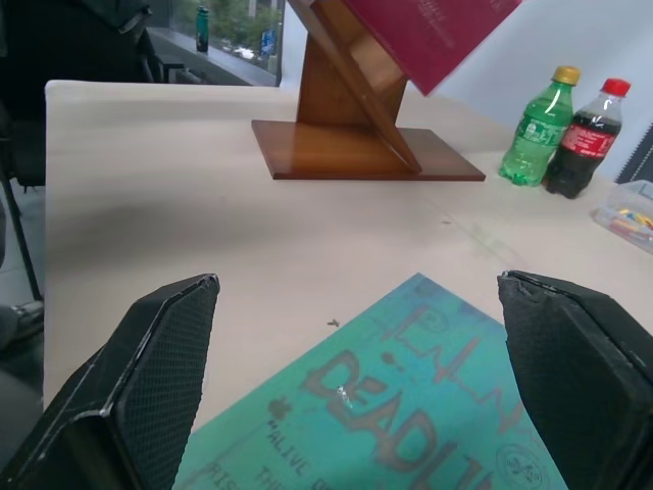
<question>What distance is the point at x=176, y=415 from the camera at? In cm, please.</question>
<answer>7.3</answer>
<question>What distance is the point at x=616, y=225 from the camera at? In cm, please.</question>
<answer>50.7</answer>
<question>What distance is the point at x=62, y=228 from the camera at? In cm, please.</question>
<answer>33.7</answer>
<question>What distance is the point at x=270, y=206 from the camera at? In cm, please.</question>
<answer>41.5</answer>
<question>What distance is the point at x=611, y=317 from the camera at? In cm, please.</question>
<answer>6.9</answer>
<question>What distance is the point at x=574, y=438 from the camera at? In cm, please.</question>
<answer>7.0</answer>
